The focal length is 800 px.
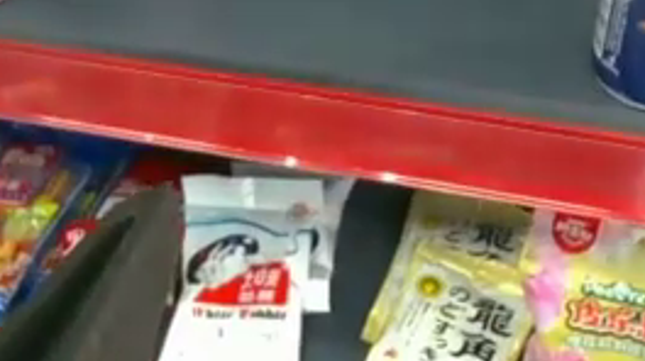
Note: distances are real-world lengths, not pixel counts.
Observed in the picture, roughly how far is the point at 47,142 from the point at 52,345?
0.89m

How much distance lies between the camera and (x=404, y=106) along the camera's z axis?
0.36m

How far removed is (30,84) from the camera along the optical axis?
0.43 meters

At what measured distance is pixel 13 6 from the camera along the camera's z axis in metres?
0.44

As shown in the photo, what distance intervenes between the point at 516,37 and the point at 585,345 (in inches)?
13.00

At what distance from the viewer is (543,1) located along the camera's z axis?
397 millimetres

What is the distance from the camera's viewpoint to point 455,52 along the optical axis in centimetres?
37.5

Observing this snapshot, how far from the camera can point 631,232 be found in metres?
0.57

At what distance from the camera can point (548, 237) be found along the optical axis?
0.60 meters

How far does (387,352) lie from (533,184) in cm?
39.9

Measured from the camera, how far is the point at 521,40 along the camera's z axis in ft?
1.24

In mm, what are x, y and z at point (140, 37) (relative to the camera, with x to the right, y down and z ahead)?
(-86, -68, 410)

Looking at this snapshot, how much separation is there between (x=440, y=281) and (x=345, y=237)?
11.9 cm

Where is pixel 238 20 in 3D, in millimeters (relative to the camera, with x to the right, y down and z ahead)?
(-40, -78, 413)

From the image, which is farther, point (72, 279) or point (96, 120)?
point (96, 120)

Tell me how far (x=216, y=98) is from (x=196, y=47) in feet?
0.09

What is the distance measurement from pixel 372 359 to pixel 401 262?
0.11m

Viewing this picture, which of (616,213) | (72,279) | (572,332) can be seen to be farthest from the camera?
(572,332)

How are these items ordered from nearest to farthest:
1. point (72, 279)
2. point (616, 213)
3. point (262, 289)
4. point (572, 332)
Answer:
point (72, 279), point (616, 213), point (572, 332), point (262, 289)

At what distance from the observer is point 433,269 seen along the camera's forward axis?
767mm

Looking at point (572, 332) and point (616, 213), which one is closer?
point (616, 213)

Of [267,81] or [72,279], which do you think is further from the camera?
[267,81]

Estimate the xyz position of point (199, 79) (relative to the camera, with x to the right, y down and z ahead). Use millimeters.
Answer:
(-56, -46, 390)
